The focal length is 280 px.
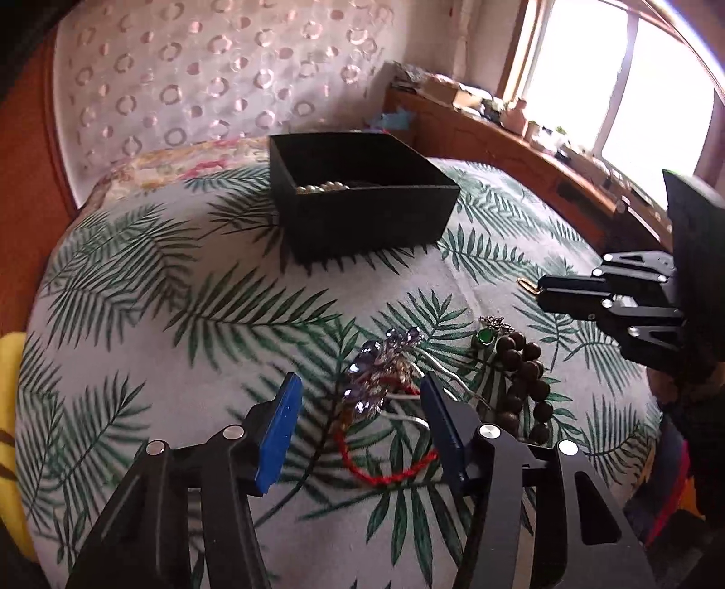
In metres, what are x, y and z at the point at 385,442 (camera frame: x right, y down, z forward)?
(0.012, 0.067, 0.127)

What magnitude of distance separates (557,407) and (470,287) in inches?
4.50

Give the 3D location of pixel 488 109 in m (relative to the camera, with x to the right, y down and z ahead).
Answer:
(0.846, -1.331, 1.366)

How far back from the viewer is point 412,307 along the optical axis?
185 mm

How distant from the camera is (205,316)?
0.154m

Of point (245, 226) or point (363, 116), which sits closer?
point (245, 226)

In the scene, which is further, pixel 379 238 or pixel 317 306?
pixel 379 238

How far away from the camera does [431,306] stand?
18.8cm

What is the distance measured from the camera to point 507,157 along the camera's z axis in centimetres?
115.8

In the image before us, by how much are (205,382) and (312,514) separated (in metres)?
0.088

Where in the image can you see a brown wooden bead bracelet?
(526, 381)

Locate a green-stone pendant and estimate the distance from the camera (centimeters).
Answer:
[485, 336], 17.0 centimeters

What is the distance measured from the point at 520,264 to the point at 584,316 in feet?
0.385

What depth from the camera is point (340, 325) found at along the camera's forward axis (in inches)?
6.59

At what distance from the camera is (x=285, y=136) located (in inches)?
8.59

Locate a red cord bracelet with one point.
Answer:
(390, 471)

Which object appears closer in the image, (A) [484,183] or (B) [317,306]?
(B) [317,306]

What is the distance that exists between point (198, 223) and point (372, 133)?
0.194 meters

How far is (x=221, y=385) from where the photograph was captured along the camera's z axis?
130mm

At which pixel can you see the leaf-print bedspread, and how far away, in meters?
(181, 317), 0.150 meters

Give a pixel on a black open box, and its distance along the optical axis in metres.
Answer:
(363, 200), 0.169 metres

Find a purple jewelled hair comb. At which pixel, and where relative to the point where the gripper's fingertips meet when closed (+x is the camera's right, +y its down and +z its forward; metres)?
[381, 367], offset (0.010, -0.005, 0.007)

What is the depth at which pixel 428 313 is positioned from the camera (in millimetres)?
184
